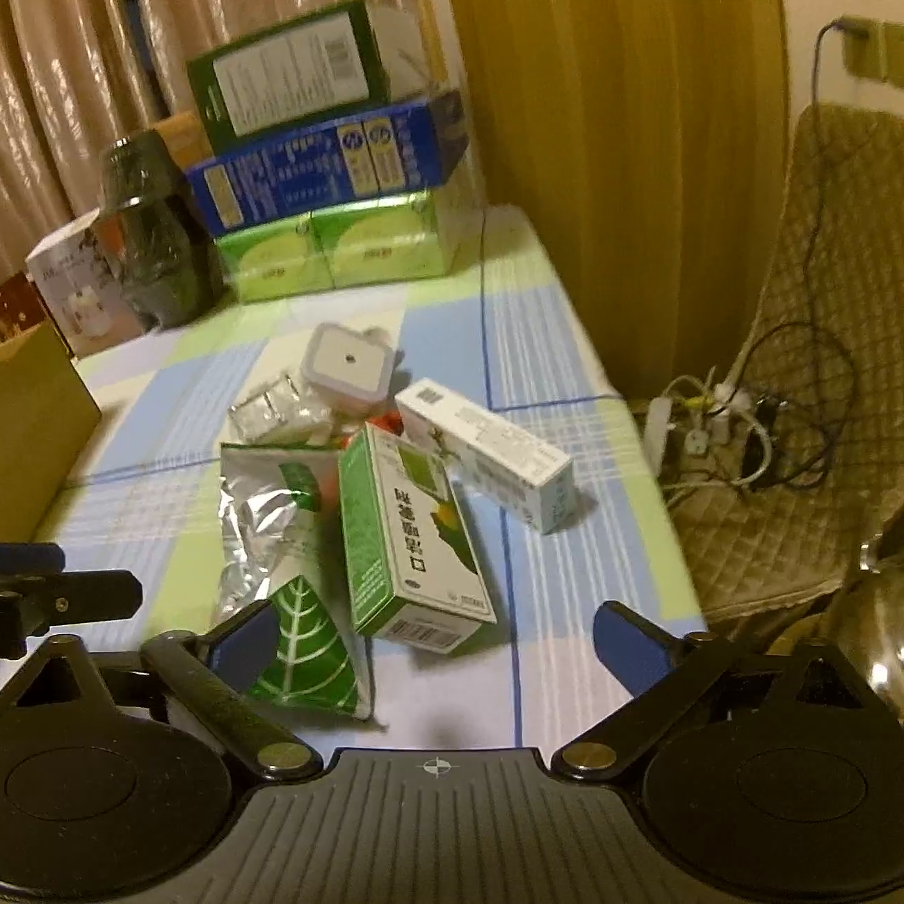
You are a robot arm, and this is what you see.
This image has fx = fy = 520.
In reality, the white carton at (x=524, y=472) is 43 mm wide.
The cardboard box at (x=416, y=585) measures 61 mm across.
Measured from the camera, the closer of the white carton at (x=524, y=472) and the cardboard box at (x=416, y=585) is the cardboard box.
